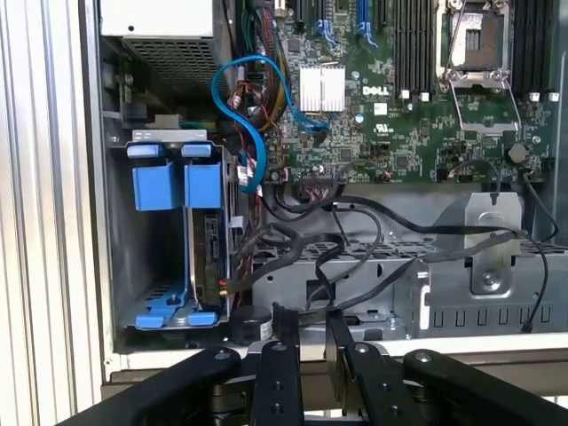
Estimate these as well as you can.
In this image, the depth of the disk @ x=210, y=256 is roughly 222 millimeters.
In this image, the depth of the surface at x=494, y=383 is roughly 94 millimeters.
In this image, the depth of the surface at x=67, y=155 is roughly 351 millimeters.
In this image, the depth of the surface at x=149, y=138 is roughly 210 millimeters.
In this image, the depth of the surface at x=359, y=109 is roughly 352 millimeters.
In this image, the depth of the surface at x=150, y=304 is roughly 244 millimeters.
Looking through the camera, the surface at x=468, y=325 is about 292 millimeters away.
Relative to the camera, the surface at x=367, y=191 sits at a depth of 372 millimeters.
